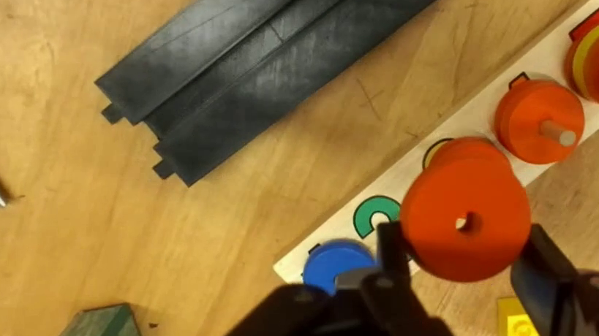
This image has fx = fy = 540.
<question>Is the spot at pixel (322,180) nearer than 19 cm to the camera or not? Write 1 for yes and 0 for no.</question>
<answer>0</answer>
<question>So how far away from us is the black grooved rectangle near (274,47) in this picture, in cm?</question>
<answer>approx. 24.9 cm</answer>
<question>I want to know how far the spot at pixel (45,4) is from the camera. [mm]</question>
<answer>approx. 259 mm</answer>
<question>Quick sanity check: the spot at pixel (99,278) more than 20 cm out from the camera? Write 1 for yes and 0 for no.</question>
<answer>1</answer>
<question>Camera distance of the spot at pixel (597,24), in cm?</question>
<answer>approx. 23.1 cm</answer>
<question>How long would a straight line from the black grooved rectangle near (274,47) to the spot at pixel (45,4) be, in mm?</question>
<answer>approx. 103 mm</answer>
